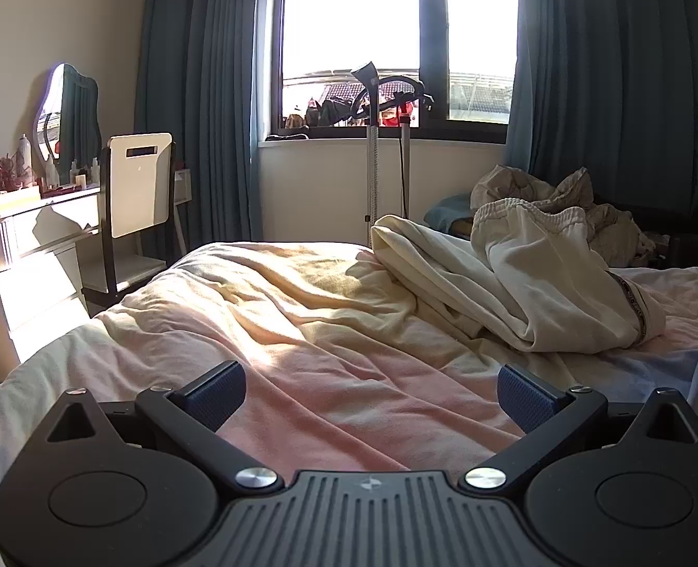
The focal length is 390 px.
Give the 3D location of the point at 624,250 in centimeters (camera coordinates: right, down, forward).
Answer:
(95.0, -10.7, 110.6)

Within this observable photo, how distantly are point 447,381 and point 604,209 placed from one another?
117.5 cm

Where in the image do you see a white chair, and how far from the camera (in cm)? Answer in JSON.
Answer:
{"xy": [138, 188], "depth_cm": 117.2}

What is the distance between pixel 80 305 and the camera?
1.042 metres

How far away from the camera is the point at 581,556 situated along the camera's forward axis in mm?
38

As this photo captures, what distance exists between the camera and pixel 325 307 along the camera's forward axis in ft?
1.638

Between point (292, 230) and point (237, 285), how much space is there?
1.378m

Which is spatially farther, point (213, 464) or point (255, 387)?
point (255, 387)

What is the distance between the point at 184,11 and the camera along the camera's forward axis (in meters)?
1.490

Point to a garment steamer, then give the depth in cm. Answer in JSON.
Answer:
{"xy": [375, 131], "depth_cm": 135.9}

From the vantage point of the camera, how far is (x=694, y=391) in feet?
0.920

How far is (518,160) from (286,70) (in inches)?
49.29

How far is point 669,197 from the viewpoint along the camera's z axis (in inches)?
57.55

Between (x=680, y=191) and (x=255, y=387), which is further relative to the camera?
(x=680, y=191)

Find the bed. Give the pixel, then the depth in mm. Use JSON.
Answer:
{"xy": [323, 341], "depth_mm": 422}

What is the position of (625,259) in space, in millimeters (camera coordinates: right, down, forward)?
(947, -75, 1101)

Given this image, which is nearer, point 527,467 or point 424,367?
point 527,467

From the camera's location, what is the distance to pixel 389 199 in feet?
5.610

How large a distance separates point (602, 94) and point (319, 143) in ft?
4.450

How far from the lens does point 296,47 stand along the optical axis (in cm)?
176.3
